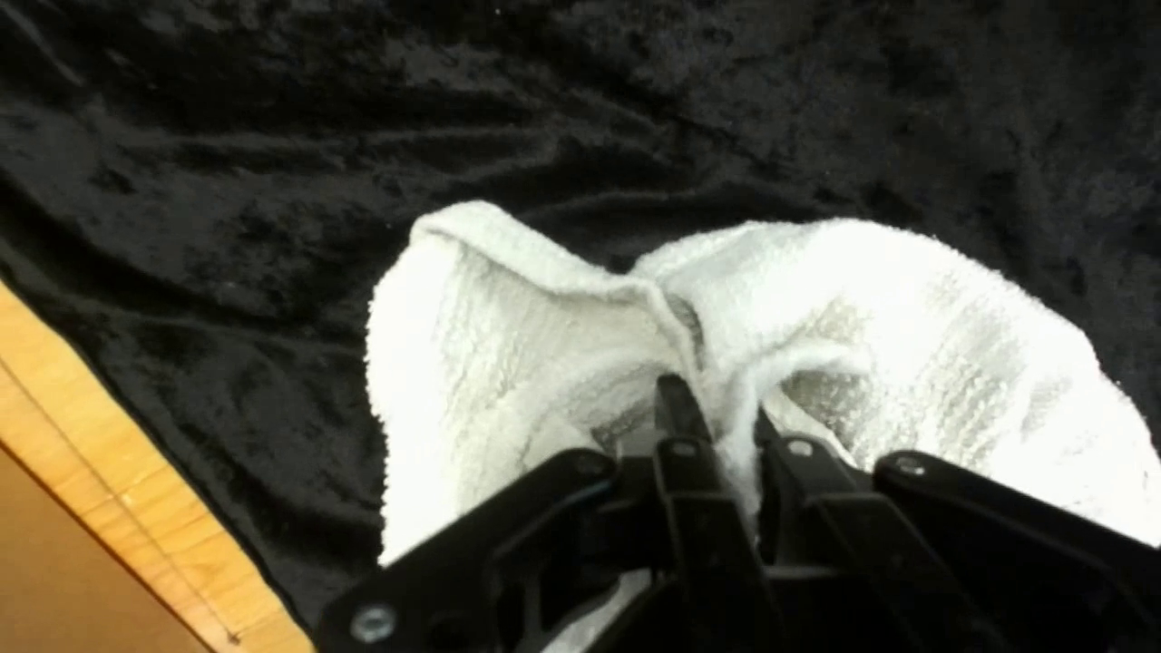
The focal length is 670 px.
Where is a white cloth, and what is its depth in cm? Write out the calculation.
Location: (832, 320)
Endpoints: (369, 384), (1098, 366)
Span in the image = sqrt((1098 - 369)**2 + (384 - 366)**2) = 729 px
True span ~ 17.3 cm
Distance = focal length * true span / span in the image = 670 * 17.3 / 729 = 15.9 cm
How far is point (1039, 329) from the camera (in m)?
0.15
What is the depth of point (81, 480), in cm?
22.3
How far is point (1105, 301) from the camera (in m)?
0.18
